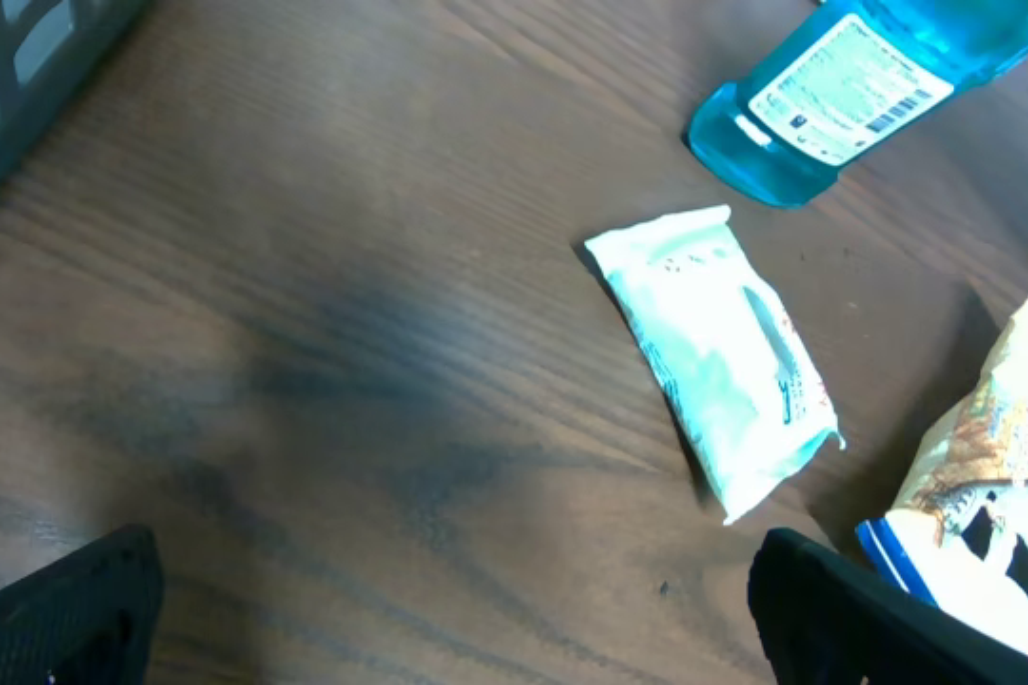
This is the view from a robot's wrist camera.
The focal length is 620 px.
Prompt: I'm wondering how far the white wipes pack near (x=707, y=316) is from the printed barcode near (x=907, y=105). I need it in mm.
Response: 134 millimetres

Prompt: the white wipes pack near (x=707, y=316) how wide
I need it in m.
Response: 0.06 metres

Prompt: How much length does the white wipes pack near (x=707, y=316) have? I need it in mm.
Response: 116 millimetres

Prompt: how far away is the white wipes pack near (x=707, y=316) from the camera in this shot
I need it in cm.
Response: 24 centimetres

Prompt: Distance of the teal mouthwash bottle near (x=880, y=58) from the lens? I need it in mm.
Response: 251 millimetres

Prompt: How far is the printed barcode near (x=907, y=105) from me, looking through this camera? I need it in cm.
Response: 26 centimetres

